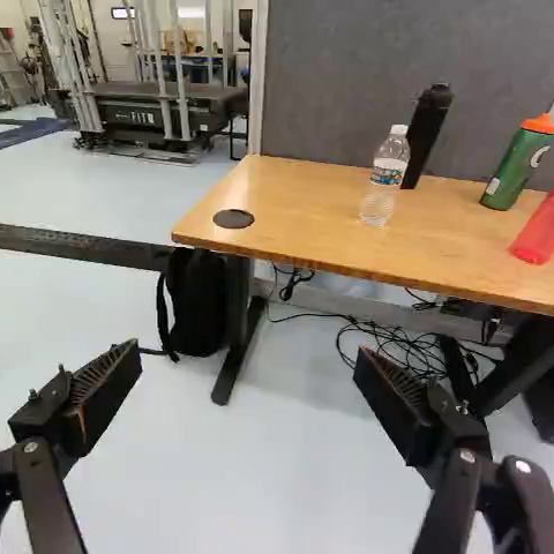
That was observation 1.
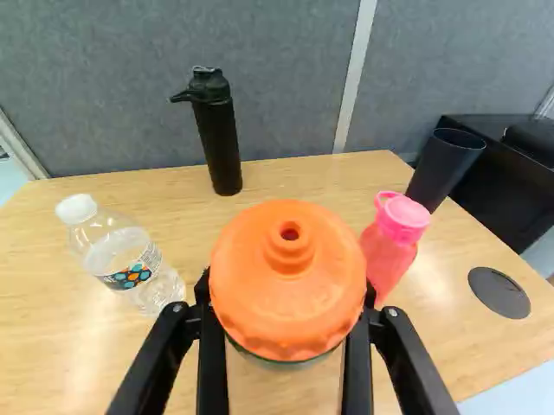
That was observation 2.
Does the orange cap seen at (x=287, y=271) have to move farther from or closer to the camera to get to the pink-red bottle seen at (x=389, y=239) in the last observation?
farther
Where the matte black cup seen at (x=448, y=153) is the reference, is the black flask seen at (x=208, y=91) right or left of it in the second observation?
left
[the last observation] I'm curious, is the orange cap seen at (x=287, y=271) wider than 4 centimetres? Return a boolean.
True
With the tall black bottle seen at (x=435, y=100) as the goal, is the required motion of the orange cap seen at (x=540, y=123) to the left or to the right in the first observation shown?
left
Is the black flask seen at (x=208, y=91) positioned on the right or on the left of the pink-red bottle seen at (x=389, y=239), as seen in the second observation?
left
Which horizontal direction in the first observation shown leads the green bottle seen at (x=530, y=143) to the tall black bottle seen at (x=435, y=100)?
left
